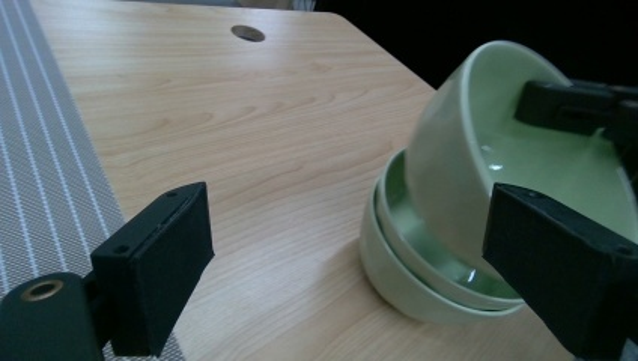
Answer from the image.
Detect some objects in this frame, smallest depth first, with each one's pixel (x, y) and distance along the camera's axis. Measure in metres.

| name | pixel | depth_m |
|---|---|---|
| light green bowl | [384, 271] | 0.211 |
| gray striped placemat | [57, 203] | 0.213 |

